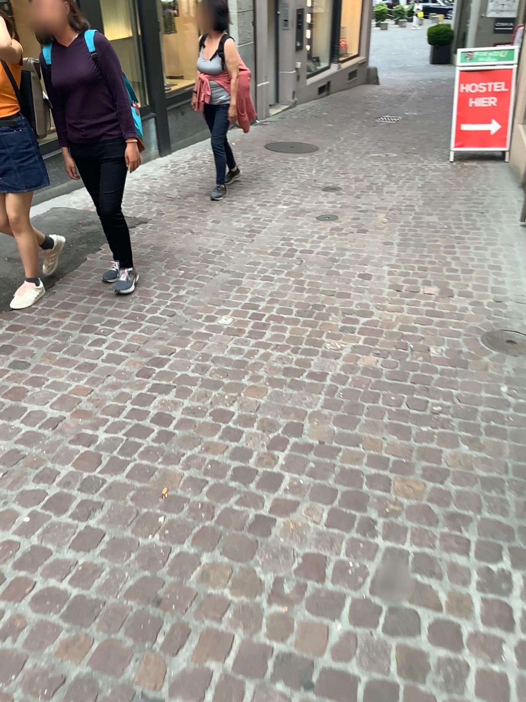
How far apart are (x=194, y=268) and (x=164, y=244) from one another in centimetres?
53

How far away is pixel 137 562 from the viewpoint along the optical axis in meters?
1.80

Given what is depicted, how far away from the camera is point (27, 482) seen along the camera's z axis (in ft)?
7.00

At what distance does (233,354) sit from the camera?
9.71 ft

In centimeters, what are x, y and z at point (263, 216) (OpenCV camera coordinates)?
(1, -108, 495)

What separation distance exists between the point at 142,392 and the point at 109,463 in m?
0.50

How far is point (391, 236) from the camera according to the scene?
4.50 m

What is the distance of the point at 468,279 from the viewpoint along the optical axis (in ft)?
12.3

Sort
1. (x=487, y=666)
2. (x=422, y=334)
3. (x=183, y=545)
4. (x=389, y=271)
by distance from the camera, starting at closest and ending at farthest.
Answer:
(x=487, y=666) < (x=183, y=545) < (x=422, y=334) < (x=389, y=271)

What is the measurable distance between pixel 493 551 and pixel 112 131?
2.79 meters

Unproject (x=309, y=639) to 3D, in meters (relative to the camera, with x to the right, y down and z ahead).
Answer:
(0.13, 0.79, 1.56)

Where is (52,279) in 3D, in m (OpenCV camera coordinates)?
(-1.36, -0.41, 3.78)

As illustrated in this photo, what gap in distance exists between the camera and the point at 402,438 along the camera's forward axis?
7.61 feet

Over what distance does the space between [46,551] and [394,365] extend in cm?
175

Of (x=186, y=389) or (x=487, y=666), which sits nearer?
(x=487, y=666)

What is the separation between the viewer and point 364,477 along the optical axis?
2133 mm

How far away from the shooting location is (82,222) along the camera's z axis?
15.4ft

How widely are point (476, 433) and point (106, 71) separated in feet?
8.61

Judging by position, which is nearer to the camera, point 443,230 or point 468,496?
point 468,496

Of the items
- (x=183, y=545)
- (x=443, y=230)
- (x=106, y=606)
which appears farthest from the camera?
(x=443, y=230)

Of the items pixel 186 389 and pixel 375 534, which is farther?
pixel 186 389

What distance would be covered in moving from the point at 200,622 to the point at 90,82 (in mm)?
2734

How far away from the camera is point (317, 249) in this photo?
4.28 meters
